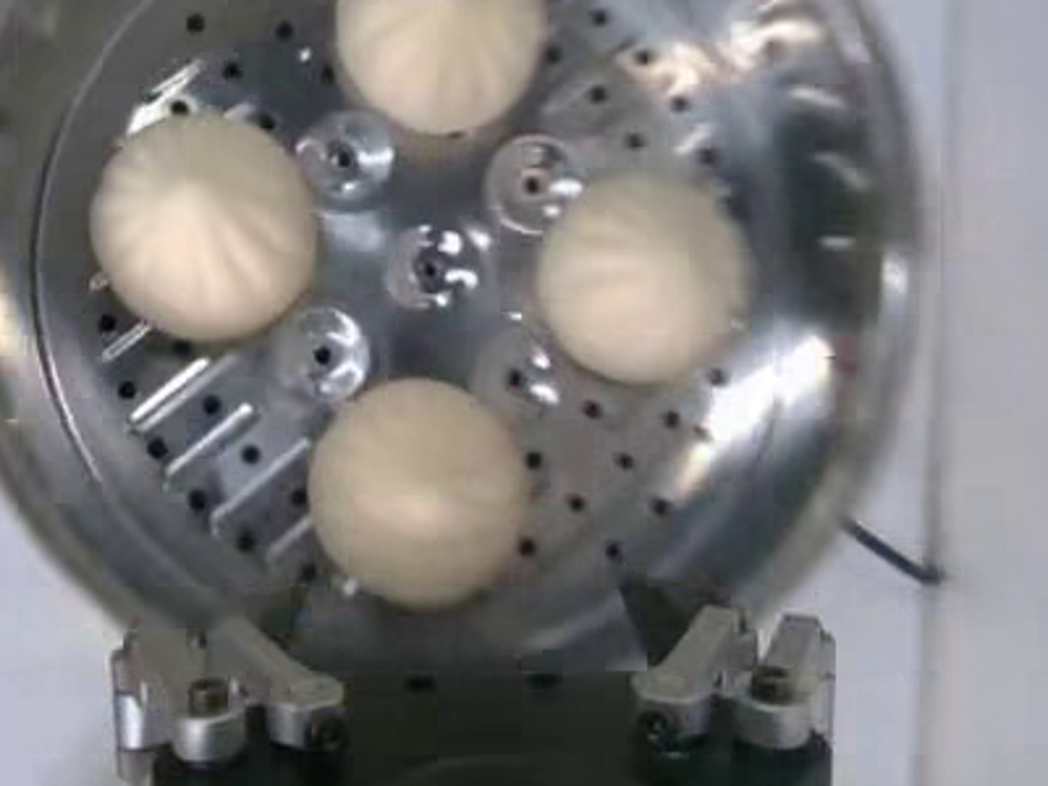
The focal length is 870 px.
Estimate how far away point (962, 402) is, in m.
0.48
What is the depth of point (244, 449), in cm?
31.2
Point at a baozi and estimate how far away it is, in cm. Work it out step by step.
Position in the image: (417, 491)
Endpoints: (379, 385), (455, 600)
Span in pixels = √((455 - 379)² + (600 - 385)²) = 228 px
Actual span ≈ 7.4 cm
Depth = focal length · actual span / span in pixels = 870 · 7.4 / 228 = 28.2 cm
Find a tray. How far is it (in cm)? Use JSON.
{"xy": [438, 258], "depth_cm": 32.2}
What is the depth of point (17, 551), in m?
0.44
